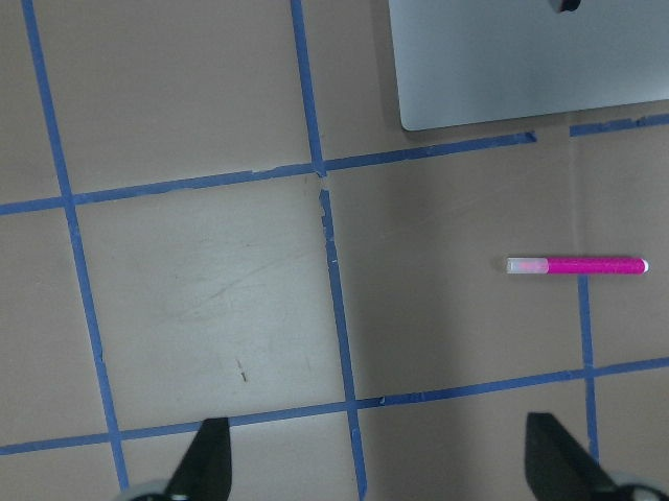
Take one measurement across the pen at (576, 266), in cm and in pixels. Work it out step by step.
Physical size: about 13.5 cm
Opposite edges: (506, 266), (648, 266)
Size in the image = 648 - 506 = 142 px
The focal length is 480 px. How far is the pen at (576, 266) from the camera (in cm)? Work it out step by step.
Depth = focal length * physical size / size in the image = 480 * 13.5 / 142 = 45.6 cm
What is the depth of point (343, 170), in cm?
45.9
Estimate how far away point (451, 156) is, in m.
0.458
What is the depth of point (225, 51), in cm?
44.2
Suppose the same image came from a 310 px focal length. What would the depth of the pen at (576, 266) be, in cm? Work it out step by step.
Depth = focal length * physical size / size in the image = 310 * 13.5 / 142 = 29.5 cm
